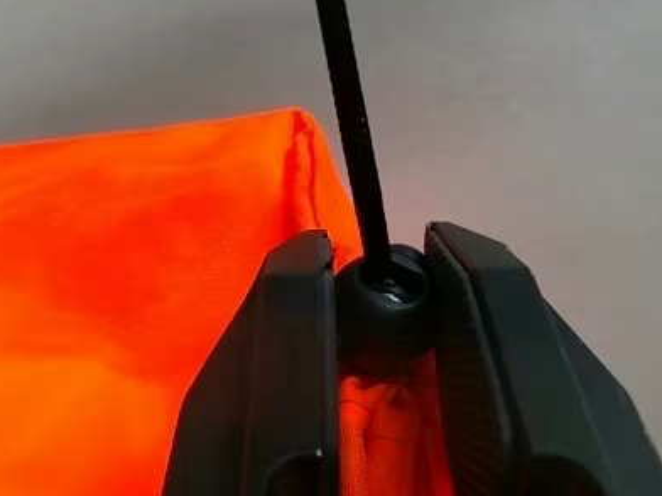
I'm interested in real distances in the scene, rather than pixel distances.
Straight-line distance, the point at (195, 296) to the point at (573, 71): 10.2 cm.
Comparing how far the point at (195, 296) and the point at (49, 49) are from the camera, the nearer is the point at (195, 296).
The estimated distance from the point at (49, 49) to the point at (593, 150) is 14.7 cm.
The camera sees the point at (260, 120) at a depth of 13.6 cm.
